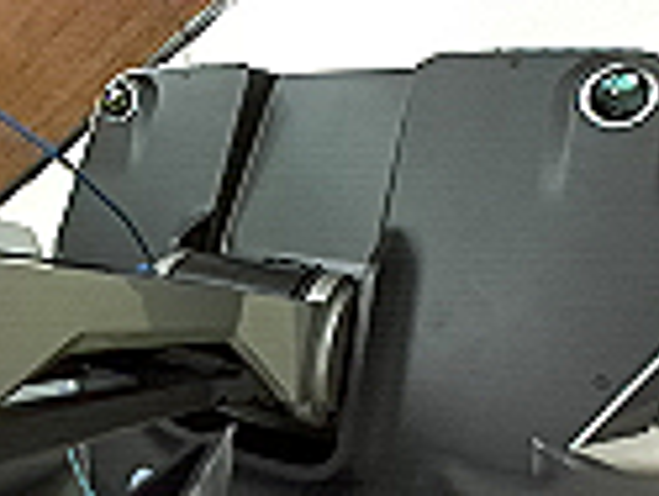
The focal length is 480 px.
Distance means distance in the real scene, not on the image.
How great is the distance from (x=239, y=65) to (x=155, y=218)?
204 mm

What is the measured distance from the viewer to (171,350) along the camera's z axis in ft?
1.002

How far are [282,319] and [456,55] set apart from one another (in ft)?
1.042

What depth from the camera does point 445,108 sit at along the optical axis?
45.6cm

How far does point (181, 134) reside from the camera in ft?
1.816

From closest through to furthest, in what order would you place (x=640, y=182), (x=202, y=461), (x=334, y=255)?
(x=202, y=461)
(x=640, y=182)
(x=334, y=255)

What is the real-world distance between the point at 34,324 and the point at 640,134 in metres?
0.444

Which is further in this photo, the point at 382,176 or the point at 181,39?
the point at 181,39

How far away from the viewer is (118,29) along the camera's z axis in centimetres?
88.8

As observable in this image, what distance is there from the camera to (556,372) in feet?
1.268

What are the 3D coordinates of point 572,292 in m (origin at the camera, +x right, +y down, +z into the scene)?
(0.195, 0.036, 0.392)

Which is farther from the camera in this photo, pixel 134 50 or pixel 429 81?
pixel 134 50

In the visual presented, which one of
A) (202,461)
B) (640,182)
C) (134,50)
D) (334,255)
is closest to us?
(202,461)

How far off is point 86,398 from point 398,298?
272 mm

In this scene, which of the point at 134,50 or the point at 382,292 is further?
the point at 134,50

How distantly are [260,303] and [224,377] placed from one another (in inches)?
2.08

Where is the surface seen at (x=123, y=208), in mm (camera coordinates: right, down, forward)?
(-245, -47, 557)

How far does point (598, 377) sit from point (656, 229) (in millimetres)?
124

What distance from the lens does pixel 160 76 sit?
58.9cm

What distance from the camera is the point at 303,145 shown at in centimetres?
53.7

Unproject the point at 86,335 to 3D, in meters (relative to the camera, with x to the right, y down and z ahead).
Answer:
(-0.095, 0.034, 0.183)

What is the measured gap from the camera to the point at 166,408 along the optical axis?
253 mm

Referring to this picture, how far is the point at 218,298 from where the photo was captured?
0.262 m
